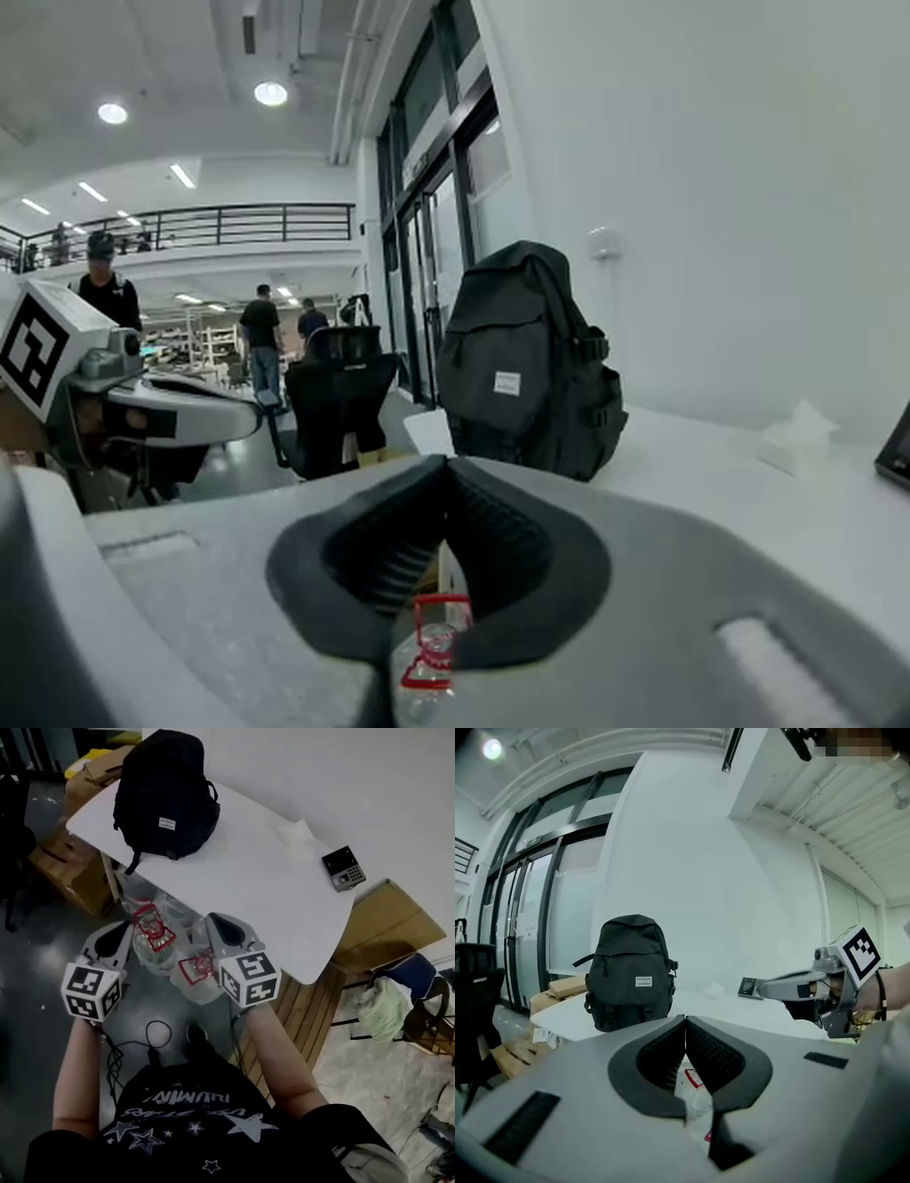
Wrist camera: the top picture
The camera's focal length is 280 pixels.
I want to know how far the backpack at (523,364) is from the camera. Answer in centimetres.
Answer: about 40.0 centimetres
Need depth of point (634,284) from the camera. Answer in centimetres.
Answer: about 75.4 centimetres
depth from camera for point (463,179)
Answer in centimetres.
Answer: about 194.5 centimetres
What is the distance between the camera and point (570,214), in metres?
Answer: about 0.891 metres
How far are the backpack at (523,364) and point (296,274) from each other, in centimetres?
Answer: about 605.3 centimetres
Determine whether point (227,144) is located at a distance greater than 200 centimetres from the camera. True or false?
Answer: true
